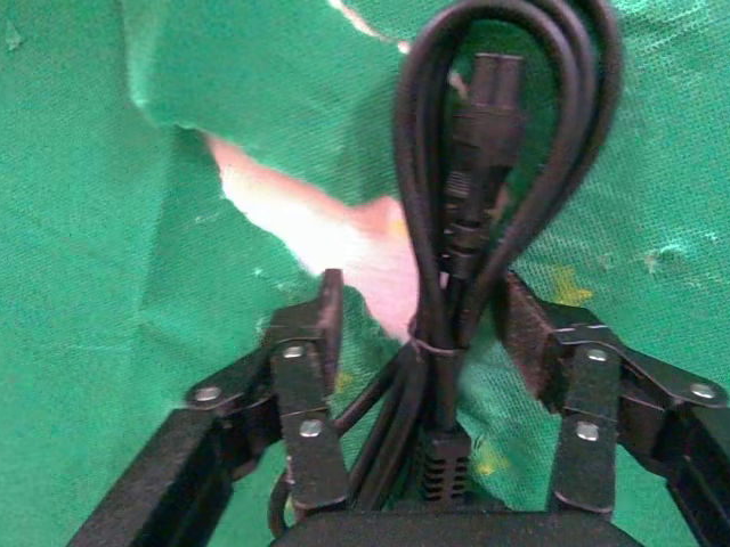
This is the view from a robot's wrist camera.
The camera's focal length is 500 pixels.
<question>At what distance from the camera does the spot at pixel 419,343 appear, in inches? Leave out the unit.</question>
<answer>6.1</answer>
<question>the spot at pixel 157,141 vs the spot at pixel 657,71, which is further away</question>
<answer>spot at pixel 157,141</answer>
<question>Give me the depth of the spot at pixel 453,237. Give it in inches. Leave out the unit.</question>
<answer>5.8</answer>
